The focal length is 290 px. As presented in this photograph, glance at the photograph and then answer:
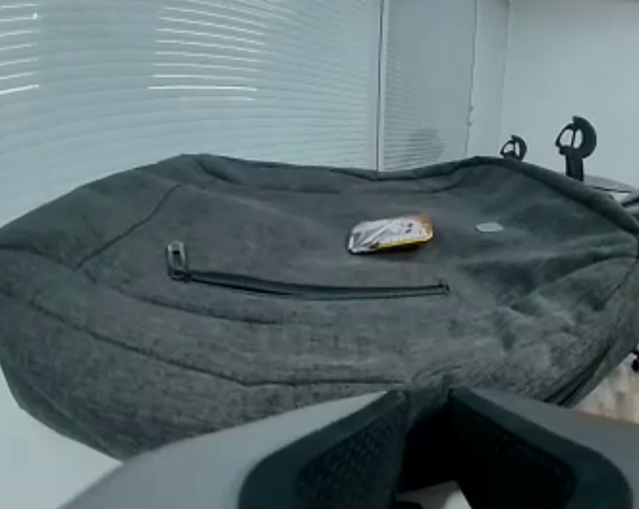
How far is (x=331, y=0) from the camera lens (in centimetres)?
69.8

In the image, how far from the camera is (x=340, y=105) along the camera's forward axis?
85.9 cm

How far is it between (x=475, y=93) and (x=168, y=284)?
218.5 centimetres

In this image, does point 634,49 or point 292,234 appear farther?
point 634,49

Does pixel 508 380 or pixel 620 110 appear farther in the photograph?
pixel 620 110

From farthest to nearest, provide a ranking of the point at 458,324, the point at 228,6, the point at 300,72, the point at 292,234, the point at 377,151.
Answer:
the point at 377,151
the point at 300,72
the point at 228,6
the point at 292,234
the point at 458,324

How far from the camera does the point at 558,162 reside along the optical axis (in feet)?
6.884

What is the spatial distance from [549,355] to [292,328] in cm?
12.0

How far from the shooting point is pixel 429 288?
177 mm

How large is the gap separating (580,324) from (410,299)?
3.77 inches

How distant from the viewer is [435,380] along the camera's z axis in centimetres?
10.6

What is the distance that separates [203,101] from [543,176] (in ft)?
2.075

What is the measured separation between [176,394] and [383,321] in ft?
0.321

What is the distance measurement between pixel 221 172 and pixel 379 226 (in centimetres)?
20.3

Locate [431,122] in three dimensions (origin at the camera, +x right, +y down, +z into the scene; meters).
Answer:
(0.521, -0.669, 1.292)

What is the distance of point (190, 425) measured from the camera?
10.0 cm

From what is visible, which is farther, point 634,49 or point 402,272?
point 634,49

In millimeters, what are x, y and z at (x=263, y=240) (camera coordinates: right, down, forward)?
(-41, -10, 220)

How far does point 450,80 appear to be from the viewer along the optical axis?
132.9 cm

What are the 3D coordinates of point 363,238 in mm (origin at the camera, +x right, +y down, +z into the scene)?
(36, -14, 244)

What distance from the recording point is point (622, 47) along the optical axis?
132.7 cm

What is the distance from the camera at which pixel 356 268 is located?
20.4 centimetres

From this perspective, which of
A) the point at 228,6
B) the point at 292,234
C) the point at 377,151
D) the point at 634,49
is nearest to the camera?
the point at 292,234
